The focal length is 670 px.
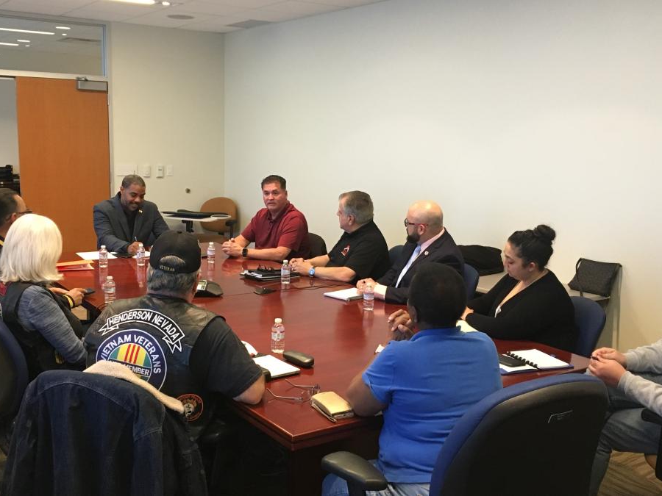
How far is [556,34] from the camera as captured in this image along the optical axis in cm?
460

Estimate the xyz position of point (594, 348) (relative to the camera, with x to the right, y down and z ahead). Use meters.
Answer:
(1.18, 0.45, 3.02)

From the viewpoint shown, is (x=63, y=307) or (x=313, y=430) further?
(x=63, y=307)

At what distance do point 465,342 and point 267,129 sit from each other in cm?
591

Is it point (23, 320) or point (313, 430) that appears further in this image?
point (23, 320)

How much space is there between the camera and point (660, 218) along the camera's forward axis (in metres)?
4.10

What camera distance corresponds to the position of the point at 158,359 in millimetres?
2094

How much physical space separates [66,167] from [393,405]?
20.6 ft

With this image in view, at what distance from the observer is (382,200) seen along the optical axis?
6.12 metres

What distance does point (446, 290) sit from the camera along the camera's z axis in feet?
6.46

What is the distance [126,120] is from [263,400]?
236 inches

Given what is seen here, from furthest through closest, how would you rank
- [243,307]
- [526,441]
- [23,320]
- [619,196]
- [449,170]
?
[449,170] > [619,196] > [243,307] > [23,320] > [526,441]

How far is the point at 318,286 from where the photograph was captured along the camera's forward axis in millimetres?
4066

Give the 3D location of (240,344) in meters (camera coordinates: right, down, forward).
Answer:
(-0.30, 0.32, 2.20)

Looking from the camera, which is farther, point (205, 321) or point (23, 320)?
point (23, 320)

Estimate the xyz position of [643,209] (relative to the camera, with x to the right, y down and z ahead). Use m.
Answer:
(1.93, -0.24, 4.18)

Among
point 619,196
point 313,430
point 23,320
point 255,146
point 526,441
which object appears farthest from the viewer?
point 255,146

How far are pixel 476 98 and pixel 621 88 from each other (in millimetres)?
1196

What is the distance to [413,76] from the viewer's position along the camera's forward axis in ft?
18.9

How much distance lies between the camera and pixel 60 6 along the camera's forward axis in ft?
20.9

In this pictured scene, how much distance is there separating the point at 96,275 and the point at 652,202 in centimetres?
344

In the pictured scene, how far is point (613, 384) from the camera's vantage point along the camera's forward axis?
2.56 metres

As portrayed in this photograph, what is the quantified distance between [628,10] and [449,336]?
10.4ft
